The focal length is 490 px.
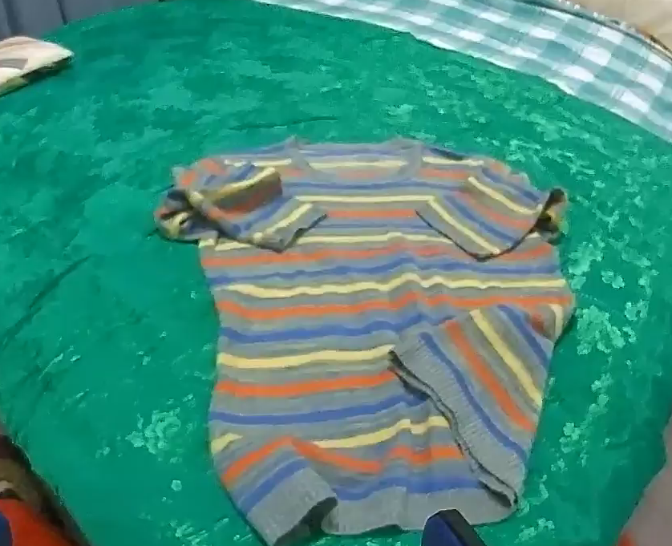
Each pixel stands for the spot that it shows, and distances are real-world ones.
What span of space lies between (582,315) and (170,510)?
1.322 feet

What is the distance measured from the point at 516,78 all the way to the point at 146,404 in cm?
109.0

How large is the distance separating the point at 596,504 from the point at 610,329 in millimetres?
184

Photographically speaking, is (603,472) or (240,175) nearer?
(603,472)

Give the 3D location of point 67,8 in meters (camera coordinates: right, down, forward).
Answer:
(-1.129, -1.325, 1.853)

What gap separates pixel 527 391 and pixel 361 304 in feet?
0.534

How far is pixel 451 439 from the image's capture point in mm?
336

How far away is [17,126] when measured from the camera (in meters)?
0.726

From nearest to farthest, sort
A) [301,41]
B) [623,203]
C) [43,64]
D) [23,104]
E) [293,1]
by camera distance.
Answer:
[623,203], [23,104], [43,64], [301,41], [293,1]

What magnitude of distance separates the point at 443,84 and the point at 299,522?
902 millimetres

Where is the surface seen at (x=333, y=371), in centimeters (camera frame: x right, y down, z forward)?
(-0.1, 7.6, 37.9)

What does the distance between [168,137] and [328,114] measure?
9.65 inches

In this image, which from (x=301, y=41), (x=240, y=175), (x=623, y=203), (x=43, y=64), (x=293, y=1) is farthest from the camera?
(x=293, y=1)

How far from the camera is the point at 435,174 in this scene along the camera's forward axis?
2.058 feet

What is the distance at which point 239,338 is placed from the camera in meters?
0.394

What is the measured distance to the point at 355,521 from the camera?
276mm

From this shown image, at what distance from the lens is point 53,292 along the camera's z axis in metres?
0.422

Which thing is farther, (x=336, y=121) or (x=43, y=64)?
(x=43, y=64)

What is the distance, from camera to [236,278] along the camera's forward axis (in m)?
0.451

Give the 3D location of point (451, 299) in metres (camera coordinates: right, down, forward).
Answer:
(0.107, 0.021, 0.450)

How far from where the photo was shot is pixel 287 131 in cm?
69.7

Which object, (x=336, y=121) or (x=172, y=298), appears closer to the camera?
(x=172, y=298)

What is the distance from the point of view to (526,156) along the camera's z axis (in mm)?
721
